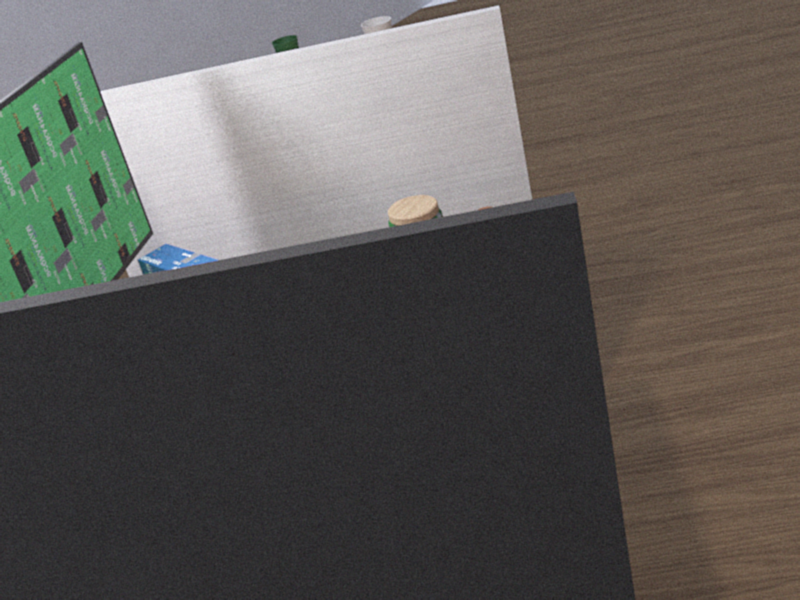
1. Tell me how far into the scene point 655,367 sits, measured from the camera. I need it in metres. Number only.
2.50
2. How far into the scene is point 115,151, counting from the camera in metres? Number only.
1.69
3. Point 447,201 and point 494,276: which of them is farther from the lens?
point 447,201
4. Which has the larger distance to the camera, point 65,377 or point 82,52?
point 82,52
